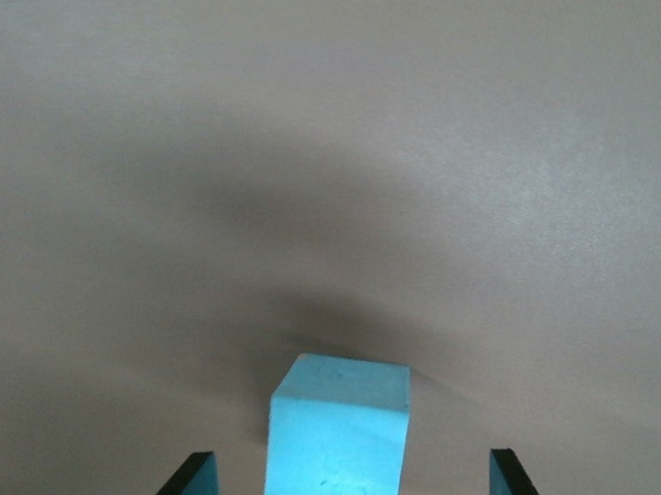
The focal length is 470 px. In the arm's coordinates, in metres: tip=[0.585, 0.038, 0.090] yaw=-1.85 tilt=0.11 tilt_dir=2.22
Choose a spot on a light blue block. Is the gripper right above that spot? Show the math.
Light blue block: at (338, 410)
Where the gripper would land: (365, 403)
Gap right in the picture ~ -0.011 m
Gap up in the picture ~ -0.001 m
Picture right, in the arm's axes = (cos(yaw), sin(yaw)) = (cos(-1.85), sin(-1.85)) = (-0.276, -0.961)
Picture up, in the arm's axes = (-sin(yaw), cos(yaw)) = (0.961, -0.276)
Move = gap right * picture right + gap up * picture up = -0.011 * (-0.276, -0.961) + (-0.001) * (0.961, -0.276) = (0.002, 0.011) m
New position = tip + move = (0.585, 0.038) + (0.002, 0.011) = (0.587, 0.049) m
Length of the move = sqrt(0.002**2 + 0.011**2) = 0.011 m
Lined up (within 0.02 m)? 0.011 < 0.02, so yes
